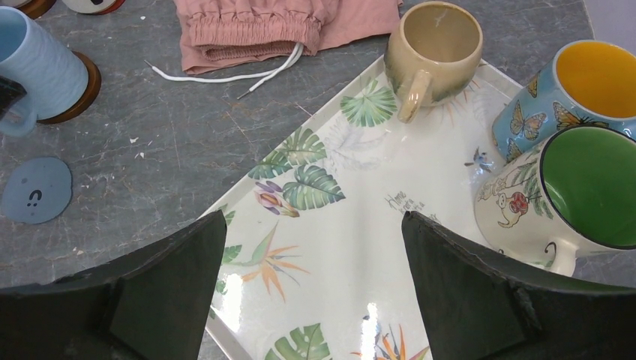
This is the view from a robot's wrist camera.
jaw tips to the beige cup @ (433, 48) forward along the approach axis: 27.9cm
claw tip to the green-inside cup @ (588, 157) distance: 28.7cm
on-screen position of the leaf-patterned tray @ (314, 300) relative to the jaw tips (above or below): below
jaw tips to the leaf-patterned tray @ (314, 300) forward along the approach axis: 3.2cm
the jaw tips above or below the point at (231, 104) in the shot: below
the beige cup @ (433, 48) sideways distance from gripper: right 13.9cm
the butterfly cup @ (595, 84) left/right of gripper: right
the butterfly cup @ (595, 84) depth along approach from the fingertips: 18.7cm
